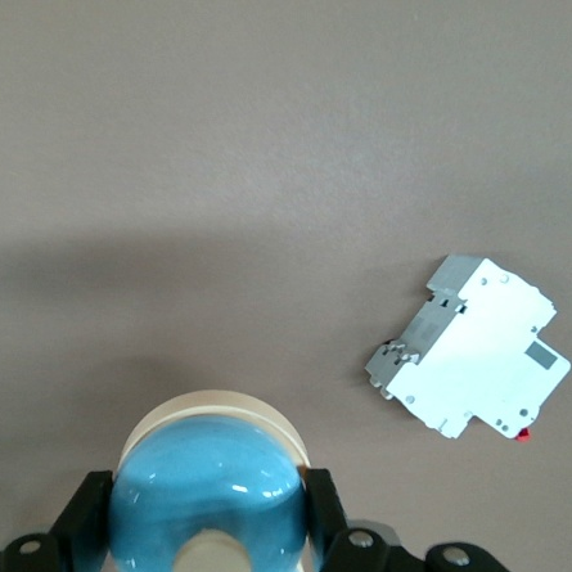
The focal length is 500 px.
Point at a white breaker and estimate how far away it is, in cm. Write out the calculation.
Position in the image: (469, 347)
Edges: (427, 426), (526, 282)
Apparent size = sqrt((526 - 427)**2 + (426 - 282)**2) = 175 px
Physical size ~ 7.7 cm
Depth = focal length * physical size / apparent size = 500 * 7.7 / 175 = 22.0 cm
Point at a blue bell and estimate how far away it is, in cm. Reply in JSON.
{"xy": [208, 509], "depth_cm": 12.6}
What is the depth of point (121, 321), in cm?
24.7
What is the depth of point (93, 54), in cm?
22.6
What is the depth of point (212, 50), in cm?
22.8
